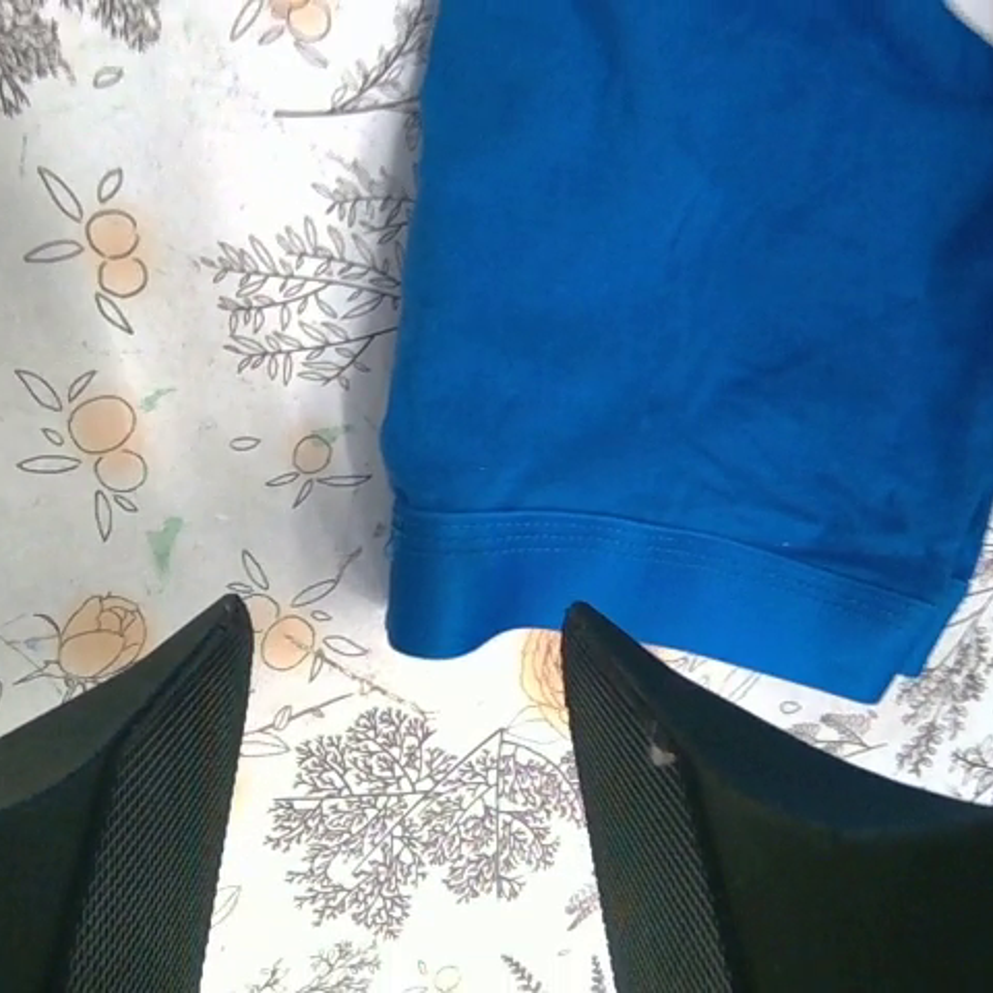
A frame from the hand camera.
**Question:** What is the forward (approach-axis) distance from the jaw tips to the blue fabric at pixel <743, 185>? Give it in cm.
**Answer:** Close to 10.5cm.

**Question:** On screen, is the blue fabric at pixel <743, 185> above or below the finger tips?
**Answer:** In the shot, the blue fabric at pixel <743, 185> is above the finger tips.

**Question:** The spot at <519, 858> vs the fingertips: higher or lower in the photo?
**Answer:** In the photo, the spot at <519, 858> appears lower than the fingertips.

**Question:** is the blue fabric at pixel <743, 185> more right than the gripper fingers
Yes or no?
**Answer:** yes

